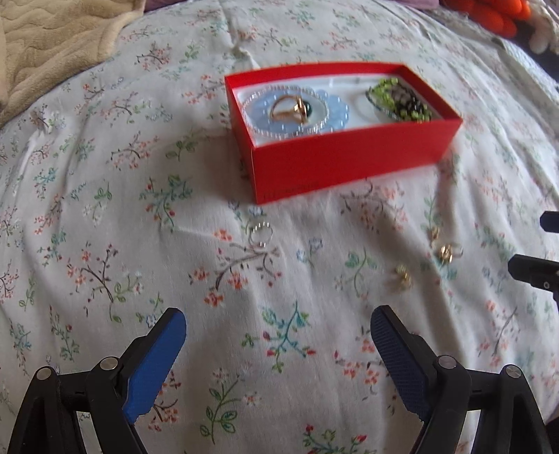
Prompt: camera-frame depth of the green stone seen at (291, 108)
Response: 16.8 cm.

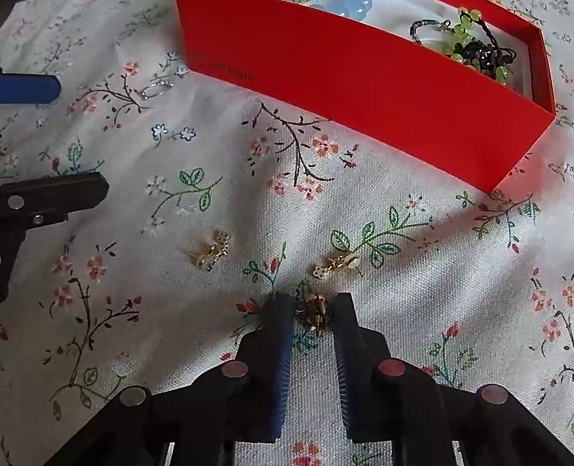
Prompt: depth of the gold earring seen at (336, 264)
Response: 13.0 cm.

